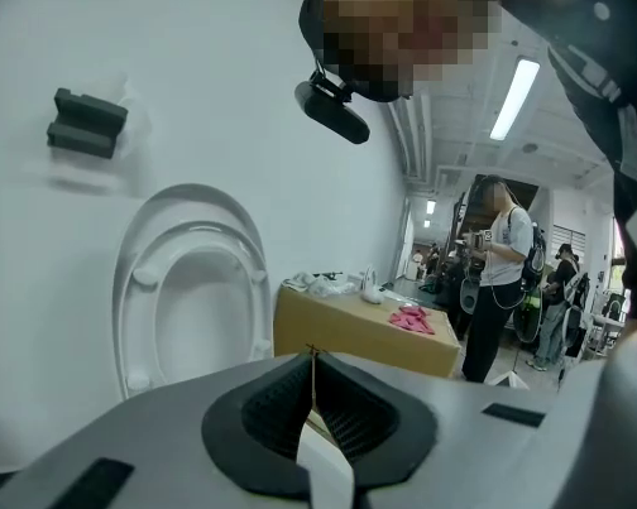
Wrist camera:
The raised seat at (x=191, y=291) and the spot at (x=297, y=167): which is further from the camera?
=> The spot at (x=297, y=167).
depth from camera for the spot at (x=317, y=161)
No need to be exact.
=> 99 cm.
